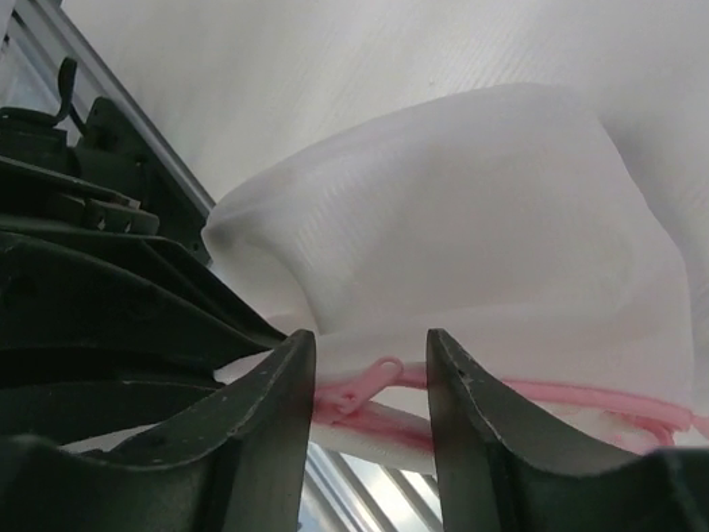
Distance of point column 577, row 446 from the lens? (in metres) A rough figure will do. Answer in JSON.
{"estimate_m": 0.07}
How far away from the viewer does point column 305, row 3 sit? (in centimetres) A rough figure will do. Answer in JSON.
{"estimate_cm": 34}
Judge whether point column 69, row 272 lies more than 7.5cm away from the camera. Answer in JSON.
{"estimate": true}
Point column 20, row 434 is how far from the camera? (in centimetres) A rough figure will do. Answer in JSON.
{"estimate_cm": 12}
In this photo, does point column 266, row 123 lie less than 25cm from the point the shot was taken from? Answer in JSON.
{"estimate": false}
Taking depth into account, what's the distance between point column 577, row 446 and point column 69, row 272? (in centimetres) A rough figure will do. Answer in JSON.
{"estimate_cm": 10}
